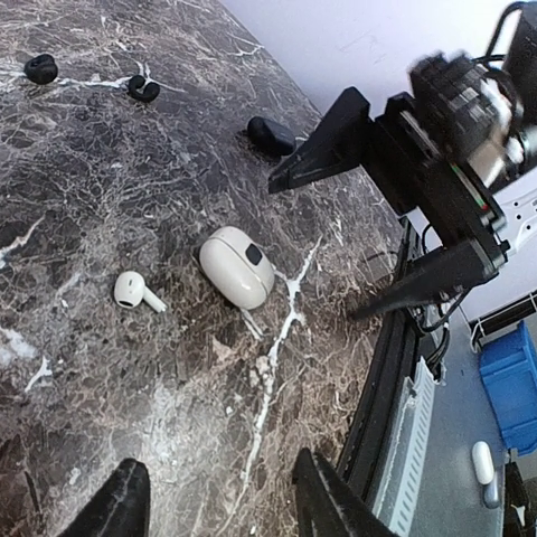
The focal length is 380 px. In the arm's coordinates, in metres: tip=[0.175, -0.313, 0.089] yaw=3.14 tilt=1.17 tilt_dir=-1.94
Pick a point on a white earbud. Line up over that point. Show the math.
White earbud: at (130, 288)
Spot straight below the gripper: (102, 481)
Offset right in the picture ~ -0.001 m
Offset up in the picture ~ 0.092 m
Picture right, in the arm's axes = (cos(yaw), sin(yaw)) = (cos(3.14), sin(3.14)) = (-1.000, 0.002)
Picture up, in the arm's axes = (-sin(yaw), cos(yaw)) = (-0.002, -1.000)
Move = offset right * picture right + offset up * picture up = -0.001 * (-1.000, 0.002) + 0.092 * (-0.002, -1.000) = (0.001, -0.092) m
Goal = tip + move = (0.175, -0.313) + (0.001, -0.092) = (0.176, -0.405) m
Distance to move = sqrt(0.001**2 + (-0.092)**2) = 0.092 m
Lined up before moving (within 0.02 m)? 0.092 >= 0.02, so no
